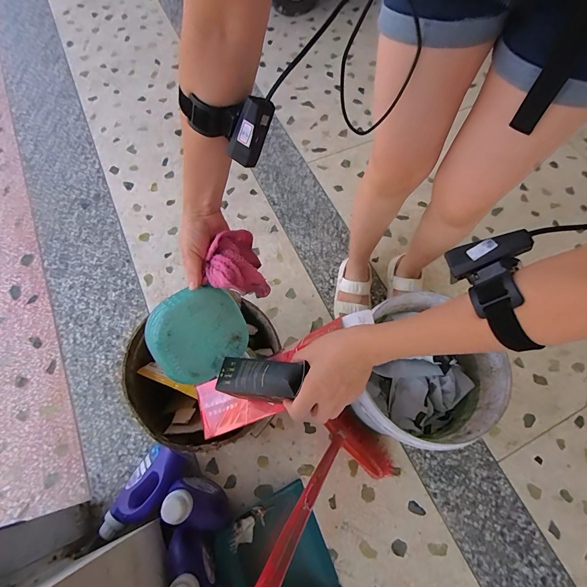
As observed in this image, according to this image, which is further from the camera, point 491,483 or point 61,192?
point 61,192

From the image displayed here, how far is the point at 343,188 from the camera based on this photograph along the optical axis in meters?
1.21

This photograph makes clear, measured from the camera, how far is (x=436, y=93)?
1.639ft

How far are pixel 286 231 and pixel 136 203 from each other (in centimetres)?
55.3

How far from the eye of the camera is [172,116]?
136.3cm

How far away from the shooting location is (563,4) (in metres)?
0.37

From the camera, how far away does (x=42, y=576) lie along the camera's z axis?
59.6 centimetres

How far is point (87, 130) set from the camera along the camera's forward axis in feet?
4.45

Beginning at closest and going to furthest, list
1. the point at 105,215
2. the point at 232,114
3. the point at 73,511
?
1. the point at 232,114
2. the point at 73,511
3. the point at 105,215

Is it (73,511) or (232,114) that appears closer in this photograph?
(232,114)

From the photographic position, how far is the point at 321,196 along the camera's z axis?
3.934 feet

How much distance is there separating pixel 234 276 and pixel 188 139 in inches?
7.01

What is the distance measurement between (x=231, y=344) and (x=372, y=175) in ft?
1.37

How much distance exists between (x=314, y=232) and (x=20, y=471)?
104.9 cm

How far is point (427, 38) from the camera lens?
440 mm

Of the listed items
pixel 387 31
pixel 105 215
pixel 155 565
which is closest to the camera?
pixel 387 31

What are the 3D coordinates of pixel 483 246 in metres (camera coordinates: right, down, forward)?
(0.176, -0.043, 0.304)

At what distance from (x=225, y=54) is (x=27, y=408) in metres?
1.02

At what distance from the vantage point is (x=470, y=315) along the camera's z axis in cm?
28.5

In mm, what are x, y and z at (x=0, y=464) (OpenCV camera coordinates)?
(-745, 436, 839)

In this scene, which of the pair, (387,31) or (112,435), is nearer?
(387,31)

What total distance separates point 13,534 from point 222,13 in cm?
83.6

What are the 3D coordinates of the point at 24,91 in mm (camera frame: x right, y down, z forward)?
(-1194, -896, 1464)
